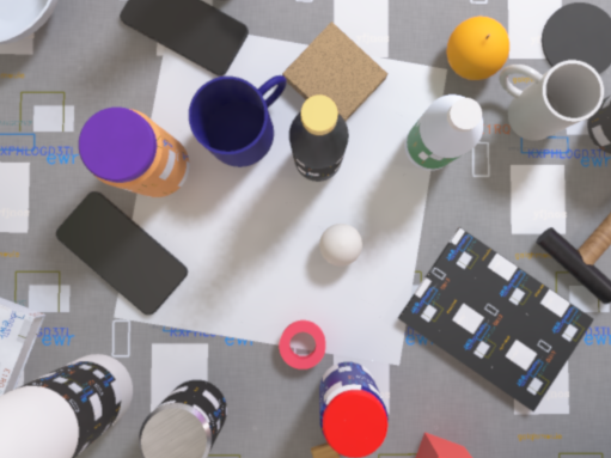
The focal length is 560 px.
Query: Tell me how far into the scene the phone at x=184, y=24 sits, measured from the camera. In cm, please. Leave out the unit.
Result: 69.1
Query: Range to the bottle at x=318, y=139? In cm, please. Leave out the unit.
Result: 49.5
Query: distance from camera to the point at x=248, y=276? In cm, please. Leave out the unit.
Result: 68.8
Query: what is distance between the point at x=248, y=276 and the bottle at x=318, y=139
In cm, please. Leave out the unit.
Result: 25.1
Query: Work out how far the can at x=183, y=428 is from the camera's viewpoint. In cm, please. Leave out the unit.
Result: 57.4
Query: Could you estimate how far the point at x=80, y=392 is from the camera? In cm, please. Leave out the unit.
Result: 56.4
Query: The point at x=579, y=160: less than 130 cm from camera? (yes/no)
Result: yes
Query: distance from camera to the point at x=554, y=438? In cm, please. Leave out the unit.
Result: 67.5
